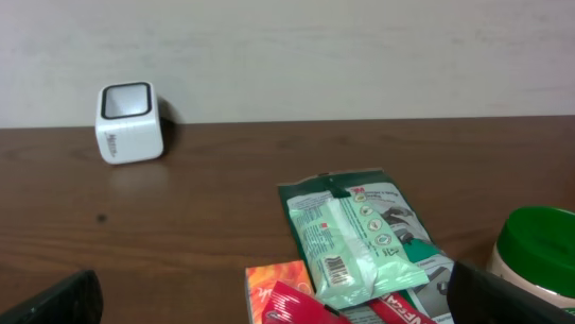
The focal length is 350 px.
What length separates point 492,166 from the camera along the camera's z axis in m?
0.48

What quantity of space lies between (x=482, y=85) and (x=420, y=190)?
288mm

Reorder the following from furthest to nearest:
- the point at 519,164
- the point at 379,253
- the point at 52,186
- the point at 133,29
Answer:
the point at 133,29 → the point at 519,164 → the point at 52,186 → the point at 379,253

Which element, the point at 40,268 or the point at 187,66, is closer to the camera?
the point at 40,268

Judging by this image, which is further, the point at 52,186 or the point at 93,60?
the point at 93,60

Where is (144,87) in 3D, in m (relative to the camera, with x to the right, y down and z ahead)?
(-0.224, -0.116, 0.530)

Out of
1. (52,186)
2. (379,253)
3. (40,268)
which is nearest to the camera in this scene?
(379,253)

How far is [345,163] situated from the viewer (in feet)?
1.60

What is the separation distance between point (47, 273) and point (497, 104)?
0.70 meters

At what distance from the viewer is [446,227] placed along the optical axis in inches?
14.49

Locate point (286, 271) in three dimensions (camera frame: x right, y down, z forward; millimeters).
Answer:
(-1, 90, 281)

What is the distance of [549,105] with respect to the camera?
0.62 m

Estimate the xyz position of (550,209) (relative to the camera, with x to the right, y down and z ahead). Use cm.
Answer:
(19.0, 3.5, 25.8)

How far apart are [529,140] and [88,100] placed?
0.73 meters

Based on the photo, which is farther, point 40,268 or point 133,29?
point 133,29

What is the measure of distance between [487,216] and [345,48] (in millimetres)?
326

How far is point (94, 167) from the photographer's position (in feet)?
1.60

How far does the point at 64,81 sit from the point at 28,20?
0.336 feet

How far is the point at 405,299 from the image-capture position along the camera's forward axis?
263mm

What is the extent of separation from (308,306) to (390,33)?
459 mm

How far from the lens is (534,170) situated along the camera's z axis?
46.4 centimetres

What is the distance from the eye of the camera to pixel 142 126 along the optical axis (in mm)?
478

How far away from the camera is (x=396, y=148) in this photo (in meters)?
0.53
